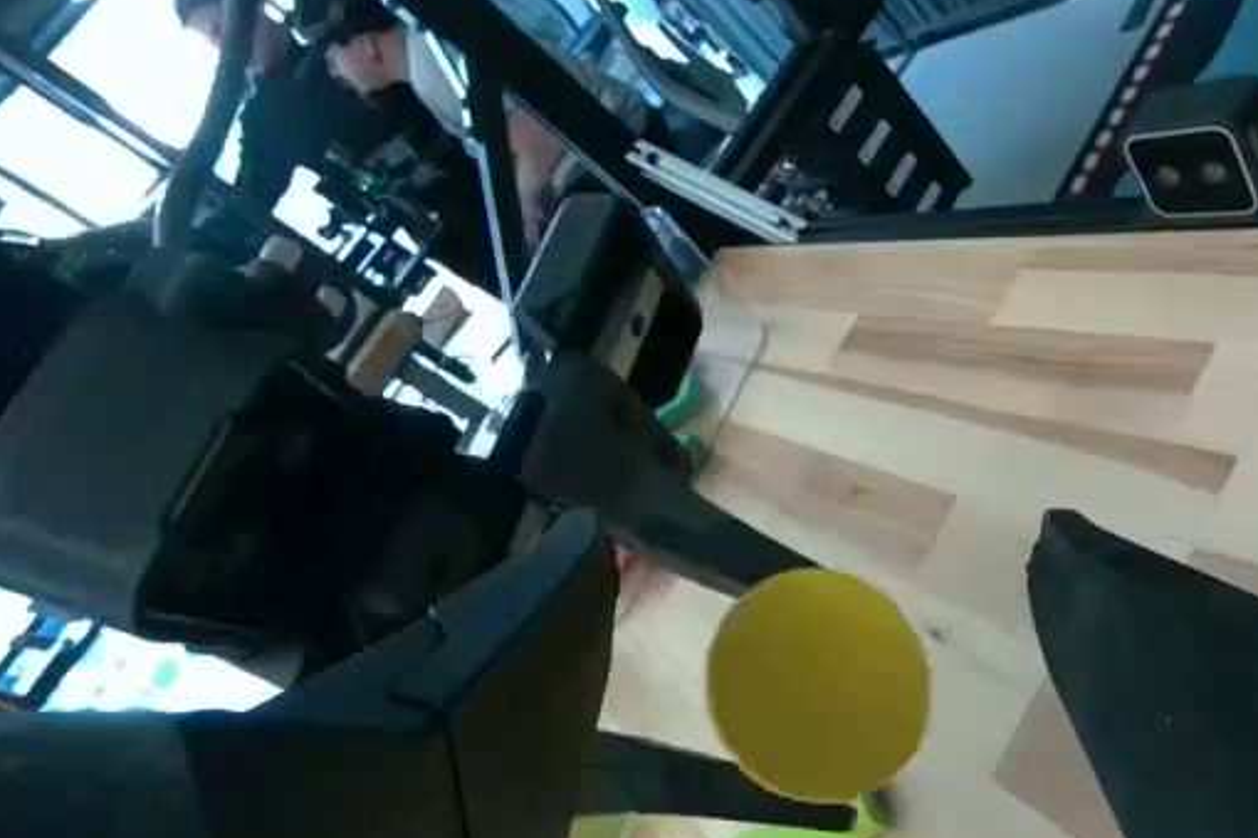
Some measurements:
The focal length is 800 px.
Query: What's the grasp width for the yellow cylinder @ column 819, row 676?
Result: 2.8 cm
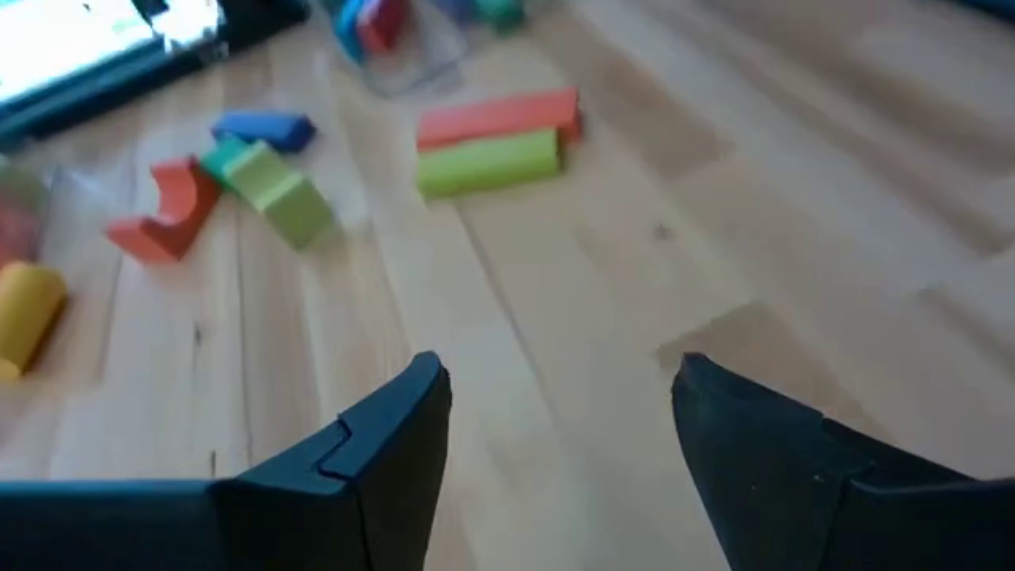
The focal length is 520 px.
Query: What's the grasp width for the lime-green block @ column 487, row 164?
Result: 2.5 cm
